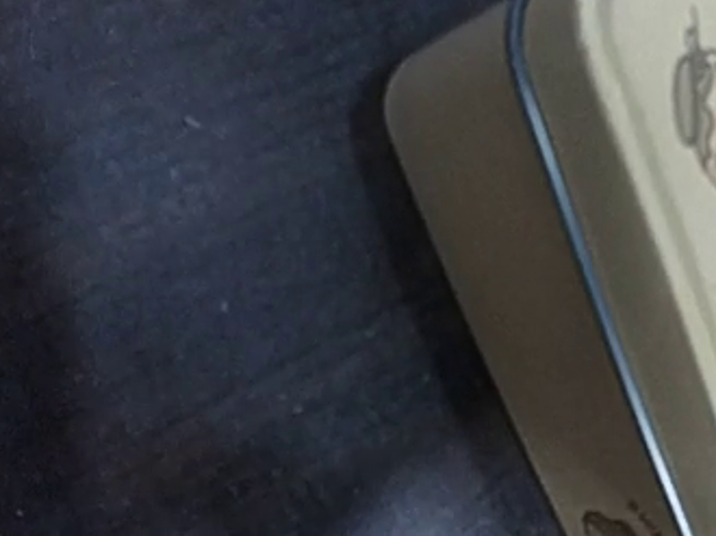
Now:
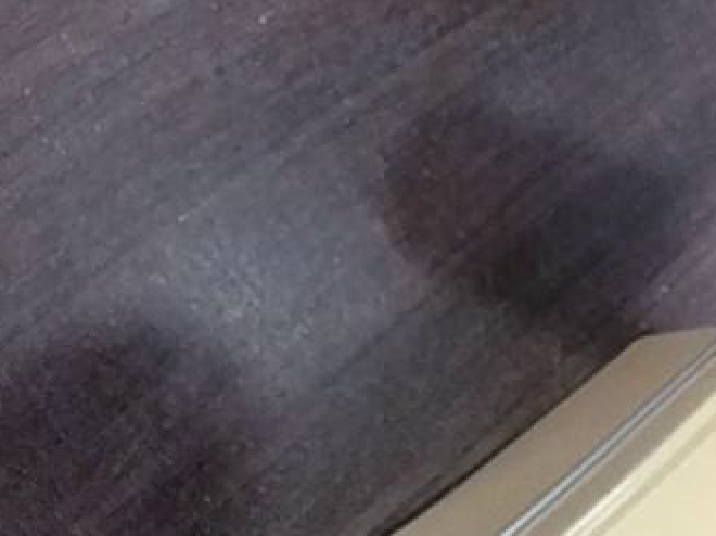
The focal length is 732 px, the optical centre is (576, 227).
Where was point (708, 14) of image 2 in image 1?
out of view
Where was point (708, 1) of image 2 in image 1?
out of view
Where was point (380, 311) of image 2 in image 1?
hidden
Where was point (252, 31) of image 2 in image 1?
out of view
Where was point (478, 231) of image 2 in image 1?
out of view
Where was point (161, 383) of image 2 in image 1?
out of view
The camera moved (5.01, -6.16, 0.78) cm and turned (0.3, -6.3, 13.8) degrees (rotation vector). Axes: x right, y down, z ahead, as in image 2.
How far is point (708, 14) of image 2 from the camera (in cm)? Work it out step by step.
Same point in image 1: out of view, so can't triangulate
Depth by eye ≈ 21.3 cm
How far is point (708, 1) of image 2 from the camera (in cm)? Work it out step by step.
Same point in image 1: out of view, so can't triangulate
Depth by eye ≈ 21.4 cm
